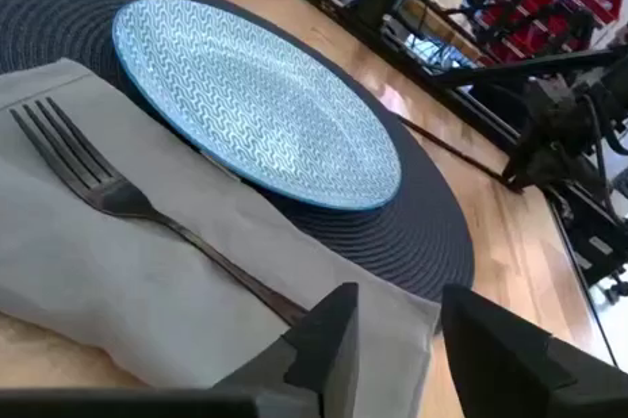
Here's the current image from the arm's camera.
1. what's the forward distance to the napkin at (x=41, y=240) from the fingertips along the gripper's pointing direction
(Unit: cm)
About 5.1 cm.
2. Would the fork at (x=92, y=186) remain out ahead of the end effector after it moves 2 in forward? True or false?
True.
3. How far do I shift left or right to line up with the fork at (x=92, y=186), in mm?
Left by 128 mm.
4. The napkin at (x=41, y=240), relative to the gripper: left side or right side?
Left.
